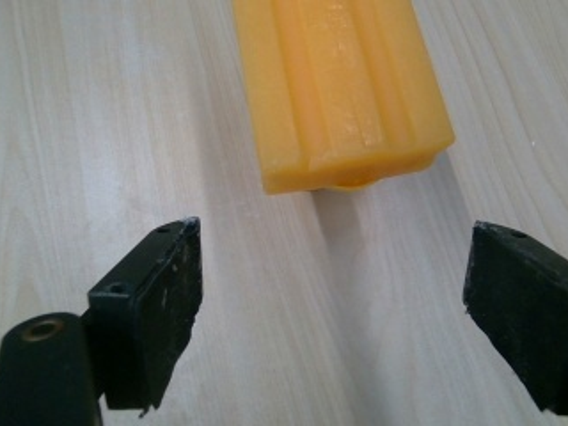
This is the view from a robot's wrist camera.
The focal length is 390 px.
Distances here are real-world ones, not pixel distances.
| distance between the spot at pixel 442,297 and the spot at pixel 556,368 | 0.143m. |
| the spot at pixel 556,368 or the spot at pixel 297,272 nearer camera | The spot at pixel 556,368. |
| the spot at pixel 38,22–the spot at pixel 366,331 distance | 0.281m. |
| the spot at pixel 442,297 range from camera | 0.206m. |
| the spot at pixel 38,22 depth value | 0.254m. |
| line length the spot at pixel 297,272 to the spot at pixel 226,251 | 0.041m. |
